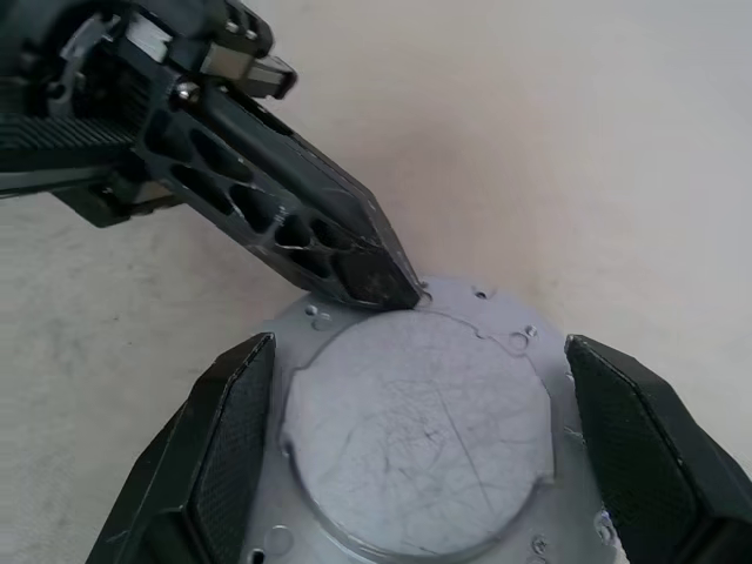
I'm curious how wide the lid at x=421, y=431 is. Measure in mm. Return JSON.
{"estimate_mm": 49}
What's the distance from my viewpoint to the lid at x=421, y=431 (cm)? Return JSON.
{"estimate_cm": 8.8}
